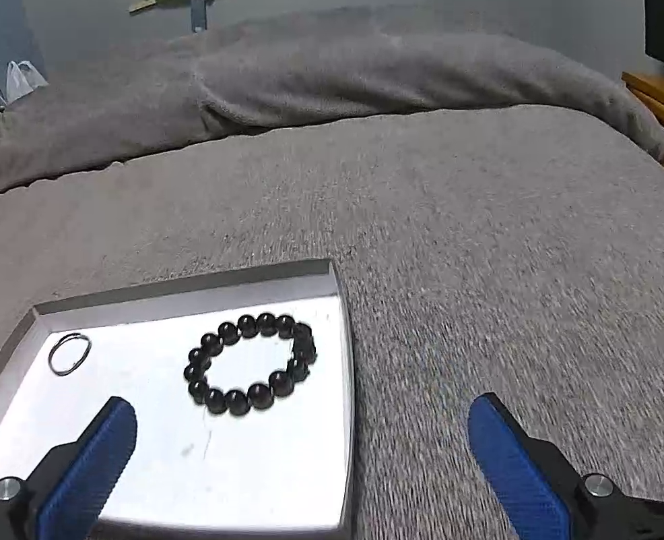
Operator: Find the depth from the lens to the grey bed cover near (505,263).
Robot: 0.310 metres
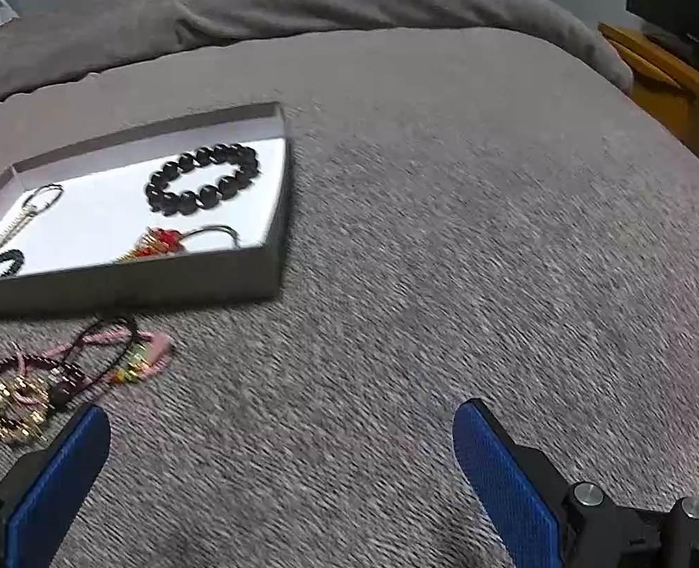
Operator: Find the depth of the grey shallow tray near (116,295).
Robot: 0.212 metres
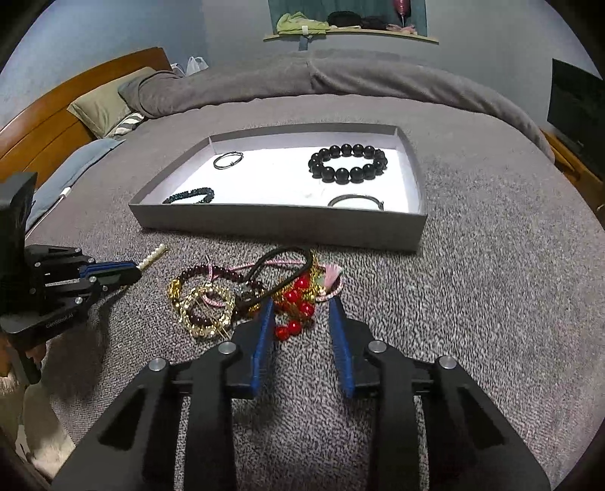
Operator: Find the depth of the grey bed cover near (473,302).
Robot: 0.117 metres
